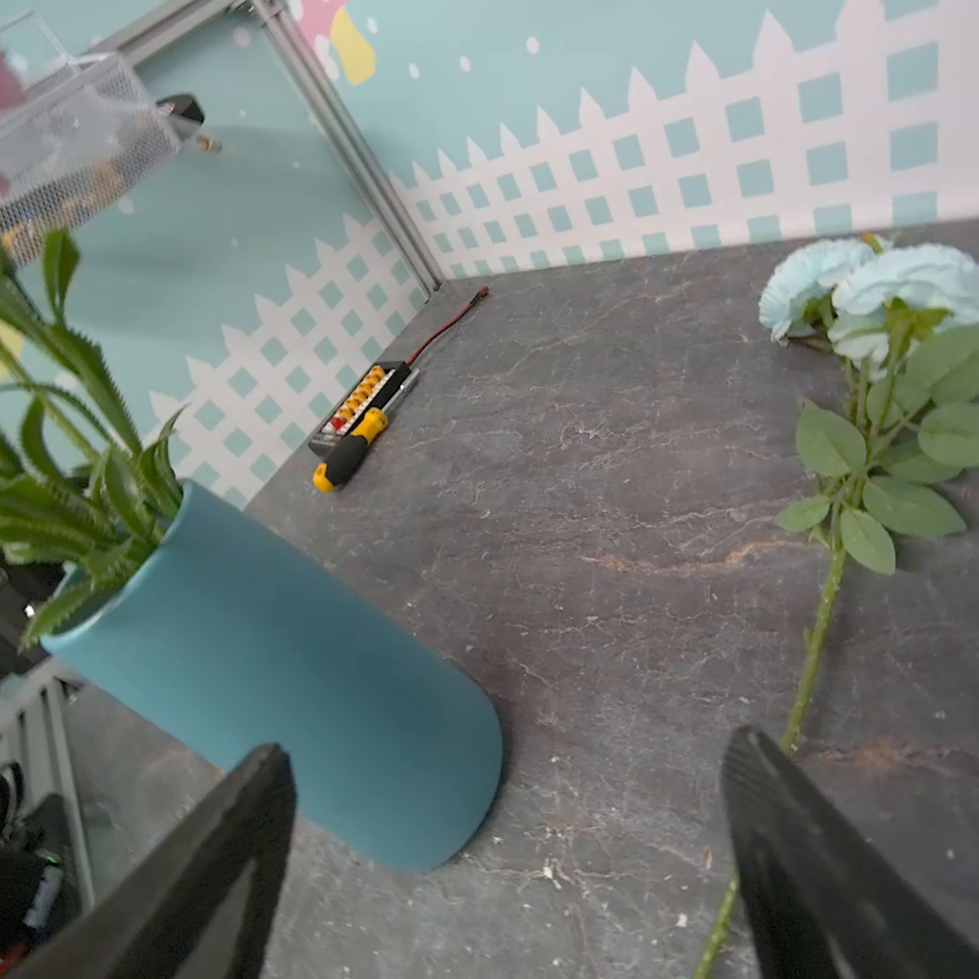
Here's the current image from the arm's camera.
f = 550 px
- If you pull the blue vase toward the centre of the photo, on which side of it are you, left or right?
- Right
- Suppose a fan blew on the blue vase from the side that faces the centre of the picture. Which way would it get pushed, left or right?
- Left
